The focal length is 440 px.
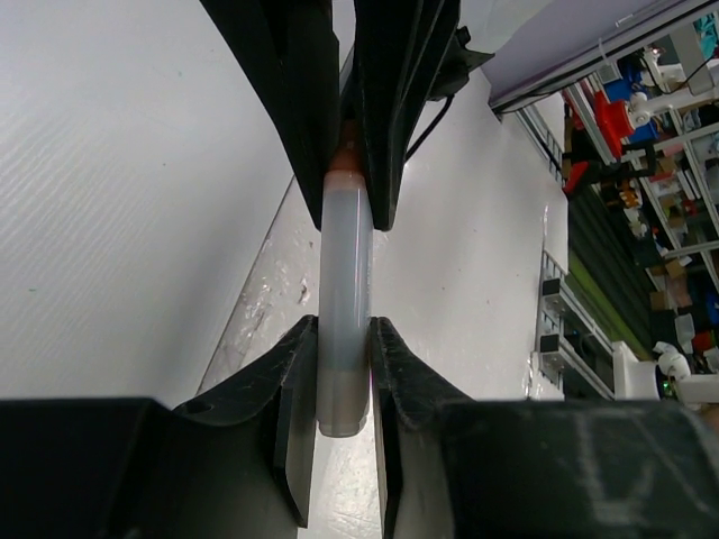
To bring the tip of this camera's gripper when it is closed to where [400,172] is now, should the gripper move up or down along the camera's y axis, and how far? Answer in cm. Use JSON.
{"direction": "up", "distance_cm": 4.9}

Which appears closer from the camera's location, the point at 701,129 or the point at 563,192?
the point at 563,192

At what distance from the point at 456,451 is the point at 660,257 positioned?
5802mm

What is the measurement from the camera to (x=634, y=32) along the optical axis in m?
0.649

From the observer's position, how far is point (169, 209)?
1.017 feet

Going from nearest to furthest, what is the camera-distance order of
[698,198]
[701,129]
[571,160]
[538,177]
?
1. [538,177]
2. [571,160]
3. [701,129]
4. [698,198]

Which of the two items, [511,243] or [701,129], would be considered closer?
[511,243]

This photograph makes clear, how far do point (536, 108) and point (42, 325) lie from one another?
39.48 inches

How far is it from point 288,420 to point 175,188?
295mm

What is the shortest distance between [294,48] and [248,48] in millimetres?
12

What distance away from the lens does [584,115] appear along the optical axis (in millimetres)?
1259

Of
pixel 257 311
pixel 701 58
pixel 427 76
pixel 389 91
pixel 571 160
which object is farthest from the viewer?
pixel 571 160

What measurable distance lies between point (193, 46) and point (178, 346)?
0.242 m

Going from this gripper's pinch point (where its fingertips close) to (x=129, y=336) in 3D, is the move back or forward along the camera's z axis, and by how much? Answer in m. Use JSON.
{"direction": "forward", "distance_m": 0.123}

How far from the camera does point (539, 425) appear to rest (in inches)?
1.30

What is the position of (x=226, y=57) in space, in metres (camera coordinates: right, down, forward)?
(-0.118, -0.188, 0.376)

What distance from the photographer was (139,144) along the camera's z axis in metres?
0.305

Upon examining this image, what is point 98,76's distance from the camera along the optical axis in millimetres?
293

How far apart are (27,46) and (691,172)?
201.88 inches

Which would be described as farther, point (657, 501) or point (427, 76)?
point (427, 76)

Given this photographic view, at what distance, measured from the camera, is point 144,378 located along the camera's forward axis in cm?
27.3

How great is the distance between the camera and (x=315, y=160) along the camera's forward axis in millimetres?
131

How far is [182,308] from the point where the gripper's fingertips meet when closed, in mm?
192

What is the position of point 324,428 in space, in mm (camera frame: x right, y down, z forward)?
(-8, 33, 96)

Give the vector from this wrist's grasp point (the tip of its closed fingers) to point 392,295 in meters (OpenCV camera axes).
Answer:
(0.038, 0.005, 0.322)

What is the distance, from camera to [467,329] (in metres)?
0.569

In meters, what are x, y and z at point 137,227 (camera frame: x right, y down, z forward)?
(-0.150, -0.032, 0.291)
